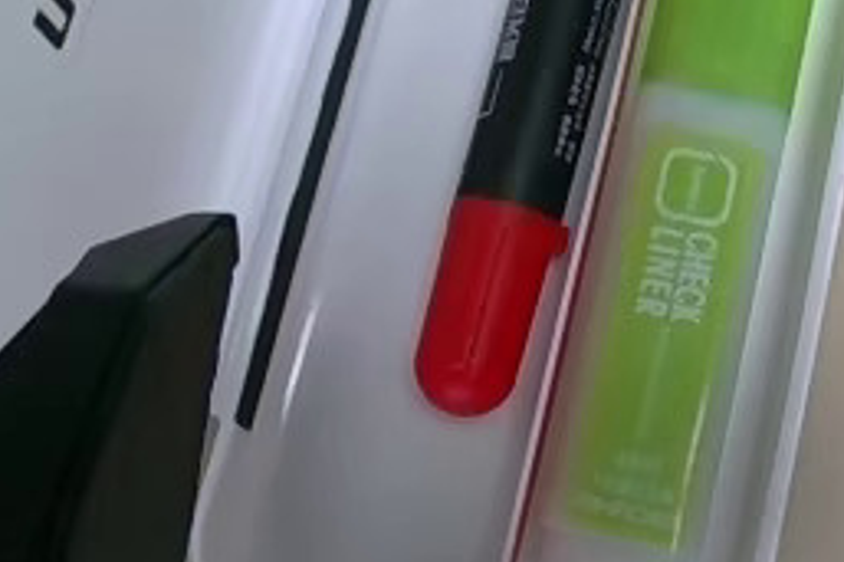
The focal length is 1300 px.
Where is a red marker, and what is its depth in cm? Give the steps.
Pixel: (533, 116)
Opposite edges: (496, 50), (598, 76)
Apparent span = √((598 − 496)² + (76 − 50)²) = 105 px
Actual span ≈ 1.7 cm
Distance = focal length × actual span / apparent span = 1300 × 1.7 / 105 = 21.0 cm
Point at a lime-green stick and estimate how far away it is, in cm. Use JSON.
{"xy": [678, 264], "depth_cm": 19.6}
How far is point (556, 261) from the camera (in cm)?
20.8
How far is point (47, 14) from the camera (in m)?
0.170
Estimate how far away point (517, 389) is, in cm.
20.5
